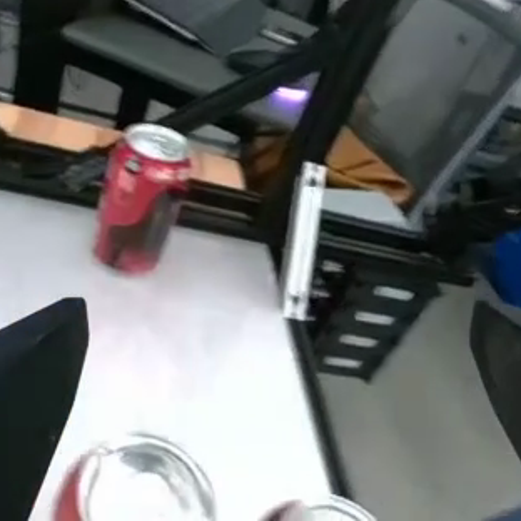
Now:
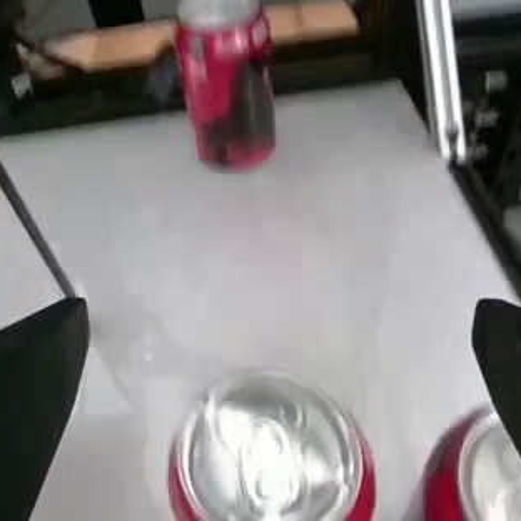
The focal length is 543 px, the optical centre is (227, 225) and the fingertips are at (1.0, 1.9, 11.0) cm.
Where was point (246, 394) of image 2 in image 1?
[132, 454]
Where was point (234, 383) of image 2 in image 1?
[127, 442]
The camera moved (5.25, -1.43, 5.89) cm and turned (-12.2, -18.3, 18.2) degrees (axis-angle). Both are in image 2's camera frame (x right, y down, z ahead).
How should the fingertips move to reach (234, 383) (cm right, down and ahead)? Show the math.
Same point in image 1: (127, 442)
Lens distortion: small
Without the rotation = (127, 442) rotated by (12.2, 18.3, -18.2) degrees = (352, 311)
Shift in x = 352 − 234 = 118 px
Pixels from centre = 352 − 227 = 125 px
Depth = (focal length × move right − pixels from centre × move ahead) ÷ shift = (543 × 5.25 − 125 × 5.89) ÷ 118 = (2850.75 − 736.25) ÷ 118 = 2114.5 ÷ 118 = 17.9 cm
Right of the camera = (x − centre x) × depth ÷ focal length = (234 − 227) × 17.9 ÷ 543 = 0.2 cm
Down from the camera = (y − centre y) × depth ÷ focal length = (383 − 225) × 17.9 ÷ 543 = 5.2 cm
Offset = (right, down, depth) − fingertips = (0.2, 5.2, 17.9) − (1.0, 1.9, 11.0) = (-0.8, 3.3, 6.9) cm
Between the fingers? no
